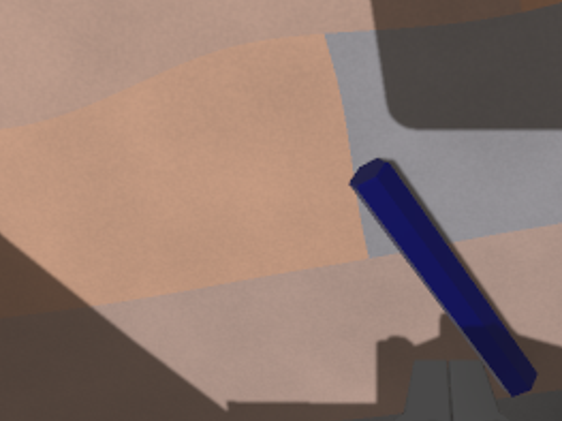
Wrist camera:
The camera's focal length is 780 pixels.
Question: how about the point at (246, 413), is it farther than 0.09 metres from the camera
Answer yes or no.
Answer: Yes.

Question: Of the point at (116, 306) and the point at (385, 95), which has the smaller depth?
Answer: The point at (385, 95).

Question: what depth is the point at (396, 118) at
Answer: Approx. 0.135 metres.

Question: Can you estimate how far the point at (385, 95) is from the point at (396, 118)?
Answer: Approx. 0.005 metres.

